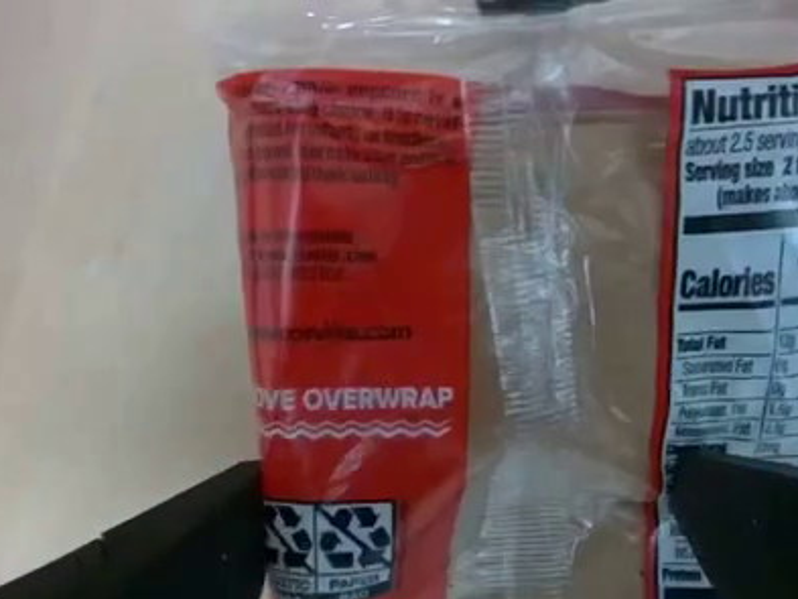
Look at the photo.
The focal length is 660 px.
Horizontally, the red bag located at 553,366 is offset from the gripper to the right.
